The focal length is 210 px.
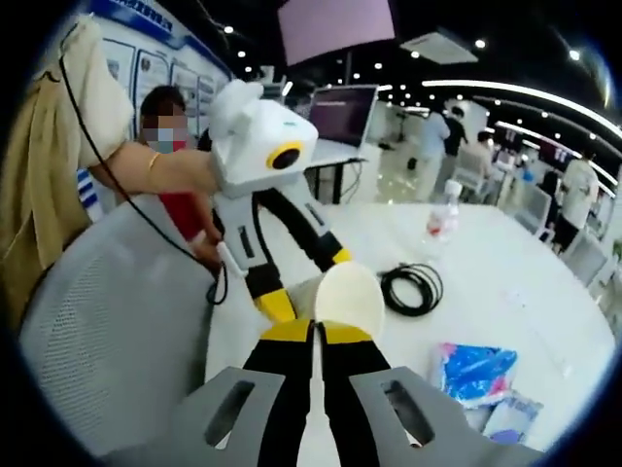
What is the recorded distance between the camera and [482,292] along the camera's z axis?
0.994 ft

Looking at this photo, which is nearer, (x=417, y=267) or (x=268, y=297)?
(x=268, y=297)

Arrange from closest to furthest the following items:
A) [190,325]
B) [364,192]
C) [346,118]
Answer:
[190,325] → [346,118] → [364,192]

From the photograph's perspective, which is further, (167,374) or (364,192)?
(364,192)

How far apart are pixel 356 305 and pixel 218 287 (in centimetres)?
25.6

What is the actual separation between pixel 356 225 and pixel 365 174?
5.485 ft

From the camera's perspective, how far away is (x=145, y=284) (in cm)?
16.4

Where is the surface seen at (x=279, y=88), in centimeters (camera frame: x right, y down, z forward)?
(-77.7, -306.2, 364.7)

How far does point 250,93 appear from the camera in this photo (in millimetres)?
115

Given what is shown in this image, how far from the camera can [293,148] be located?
5.09 inches

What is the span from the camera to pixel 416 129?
4136mm

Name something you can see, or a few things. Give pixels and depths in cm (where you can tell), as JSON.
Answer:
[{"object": "grey mesh chair", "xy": [107, 331]}, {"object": "cup", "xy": [350, 297], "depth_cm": 14.0}]

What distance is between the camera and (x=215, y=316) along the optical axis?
257 mm

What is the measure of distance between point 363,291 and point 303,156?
0.11 metres

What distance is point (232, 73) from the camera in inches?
119.55

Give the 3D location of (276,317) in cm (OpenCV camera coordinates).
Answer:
(-2.8, 6.2, 13.5)

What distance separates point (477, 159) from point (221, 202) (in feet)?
9.91

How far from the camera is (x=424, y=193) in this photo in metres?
2.85
